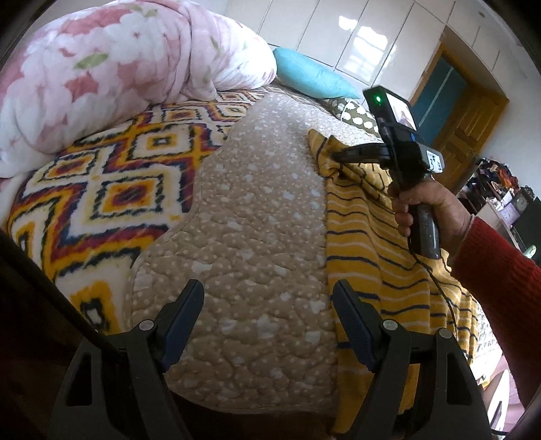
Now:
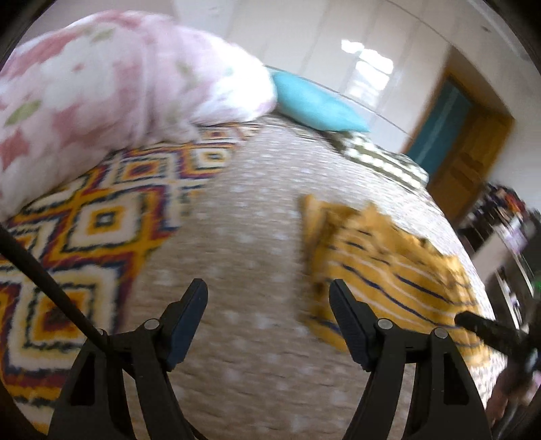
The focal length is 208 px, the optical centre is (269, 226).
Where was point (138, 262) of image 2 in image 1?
[195, 162]
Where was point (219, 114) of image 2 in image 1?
[234, 81]
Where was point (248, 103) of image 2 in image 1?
[257, 72]
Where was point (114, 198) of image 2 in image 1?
[166, 129]
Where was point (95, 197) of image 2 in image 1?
[150, 129]
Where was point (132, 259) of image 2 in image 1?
[191, 160]
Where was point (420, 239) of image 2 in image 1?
hidden
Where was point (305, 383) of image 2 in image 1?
[322, 234]
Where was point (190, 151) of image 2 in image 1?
[214, 106]
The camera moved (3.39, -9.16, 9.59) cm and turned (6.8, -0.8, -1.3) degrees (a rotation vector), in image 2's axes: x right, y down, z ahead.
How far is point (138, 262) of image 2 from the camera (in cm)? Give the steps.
Same point in image 1: (195, 162)
Lens distortion: too large to triangulate
Depth by eye ~ 17.0 cm
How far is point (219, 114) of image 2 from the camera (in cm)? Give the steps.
Same point in image 1: (234, 81)
Lens distortion: too large to triangulate
Depth by eye ~ 41.3 cm
